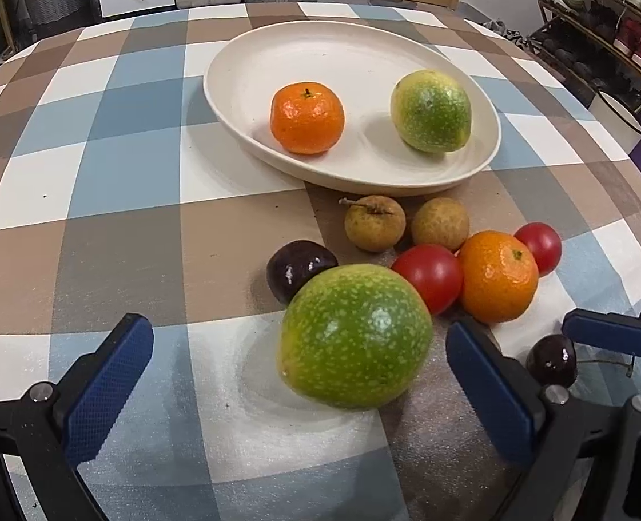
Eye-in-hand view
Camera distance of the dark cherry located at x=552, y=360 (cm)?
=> 13.2
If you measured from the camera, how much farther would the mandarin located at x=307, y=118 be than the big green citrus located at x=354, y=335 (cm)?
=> 8.7
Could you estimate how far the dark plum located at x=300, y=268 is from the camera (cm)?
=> 15.5
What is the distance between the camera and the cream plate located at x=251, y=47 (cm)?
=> 26.3
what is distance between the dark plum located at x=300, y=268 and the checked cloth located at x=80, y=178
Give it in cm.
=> 16.6
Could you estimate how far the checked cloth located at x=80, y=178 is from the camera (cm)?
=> 19.2
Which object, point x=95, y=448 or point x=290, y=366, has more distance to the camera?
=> point x=290, y=366
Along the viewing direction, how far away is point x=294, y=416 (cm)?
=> 14.3
